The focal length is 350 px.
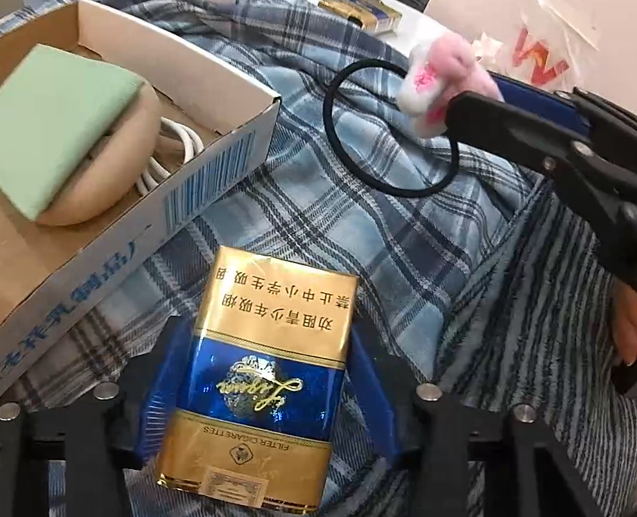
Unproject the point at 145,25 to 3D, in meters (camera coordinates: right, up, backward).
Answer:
(-0.088, 0.124, -0.137)

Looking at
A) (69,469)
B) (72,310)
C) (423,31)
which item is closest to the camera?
(69,469)

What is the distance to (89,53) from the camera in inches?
6.74

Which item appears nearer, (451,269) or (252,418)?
(252,418)

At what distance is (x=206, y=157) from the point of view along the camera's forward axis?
11.2cm

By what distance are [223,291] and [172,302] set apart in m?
0.03

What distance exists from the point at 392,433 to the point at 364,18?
12.29 inches

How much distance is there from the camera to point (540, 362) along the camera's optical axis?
0.12 meters

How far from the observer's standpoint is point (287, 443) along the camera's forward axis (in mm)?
97

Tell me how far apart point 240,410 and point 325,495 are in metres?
0.06

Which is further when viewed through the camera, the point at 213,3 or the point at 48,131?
the point at 213,3

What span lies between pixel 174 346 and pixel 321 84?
0.624ft

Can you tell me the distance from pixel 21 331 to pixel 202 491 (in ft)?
0.24

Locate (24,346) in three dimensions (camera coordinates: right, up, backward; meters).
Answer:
(-0.092, -0.031, -0.079)

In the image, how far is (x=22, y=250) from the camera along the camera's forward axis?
0.11 meters

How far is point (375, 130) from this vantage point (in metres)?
0.20

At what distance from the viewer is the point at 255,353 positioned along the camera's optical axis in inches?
4.16

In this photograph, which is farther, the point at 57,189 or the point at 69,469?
the point at 57,189

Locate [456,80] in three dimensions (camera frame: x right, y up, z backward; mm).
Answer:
(48, 58, -99)

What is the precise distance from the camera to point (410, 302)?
0.16 metres

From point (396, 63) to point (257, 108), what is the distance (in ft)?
0.46

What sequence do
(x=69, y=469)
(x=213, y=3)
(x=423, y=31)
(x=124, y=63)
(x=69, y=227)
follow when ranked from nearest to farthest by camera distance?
1. (x=69, y=469)
2. (x=69, y=227)
3. (x=124, y=63)
4. (x=213, y=3)
5. (x=423, y=31)

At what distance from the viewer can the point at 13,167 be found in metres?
0.10
